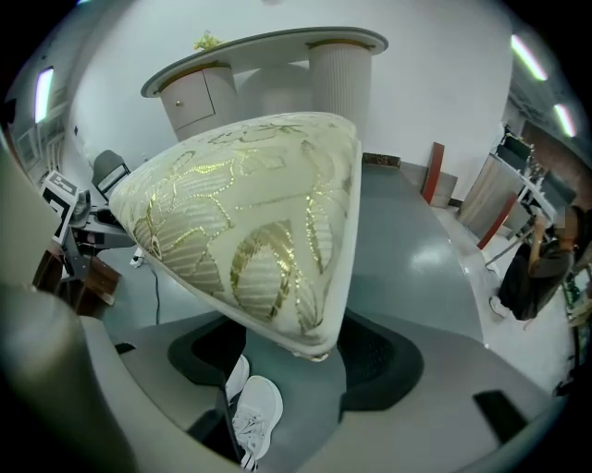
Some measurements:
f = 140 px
Range to the point at <379, 277> in cm? Answer in JSON. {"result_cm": 41.2}
Quick sanity check: the point at <224, 119> more than 20 cm out from the camera? Answer in JSON. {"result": true}
How far back from the lens is the point at <267, 111> in cm? Answer in JSON. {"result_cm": 75.8}
